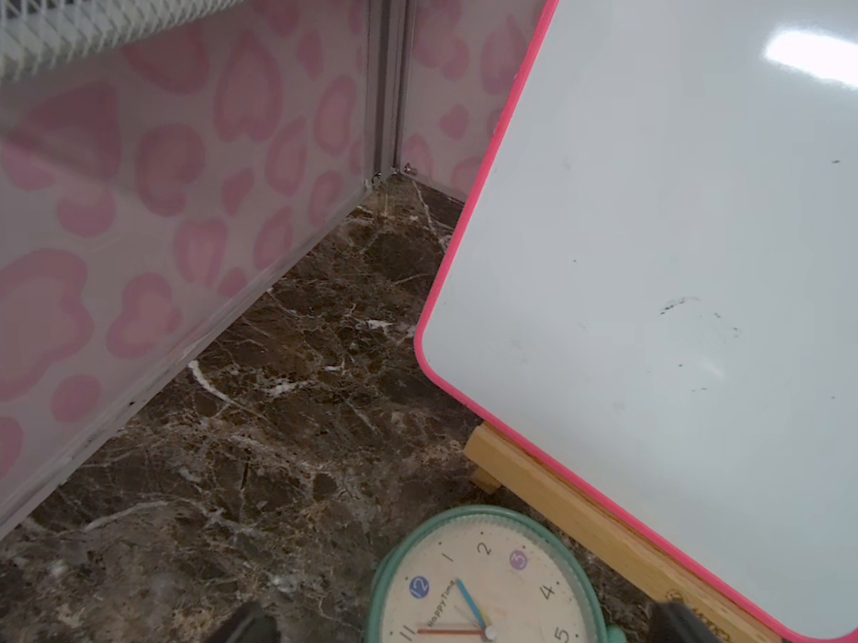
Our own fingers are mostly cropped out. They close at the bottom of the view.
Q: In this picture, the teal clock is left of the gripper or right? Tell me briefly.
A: Easy: right.
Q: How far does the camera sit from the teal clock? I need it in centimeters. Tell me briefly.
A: 23.6 cm from the camera.
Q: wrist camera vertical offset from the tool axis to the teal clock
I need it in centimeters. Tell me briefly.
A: That's 13.8 cm down, gripper frame.
